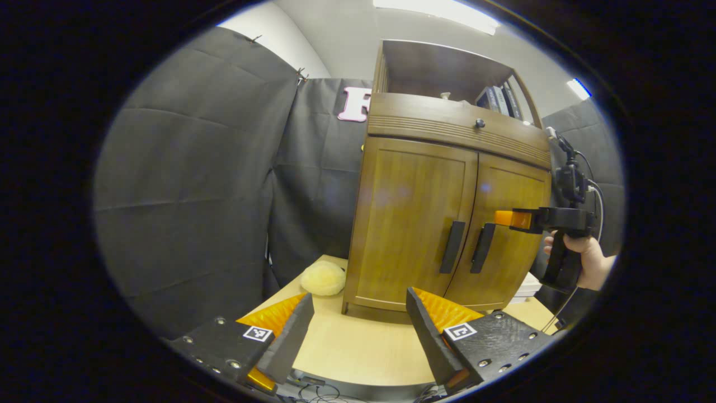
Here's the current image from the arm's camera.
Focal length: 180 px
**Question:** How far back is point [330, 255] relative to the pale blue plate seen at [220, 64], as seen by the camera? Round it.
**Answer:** This image doesn't seem to have a pale blue plate in it.

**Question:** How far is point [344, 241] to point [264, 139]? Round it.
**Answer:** 0.79 m

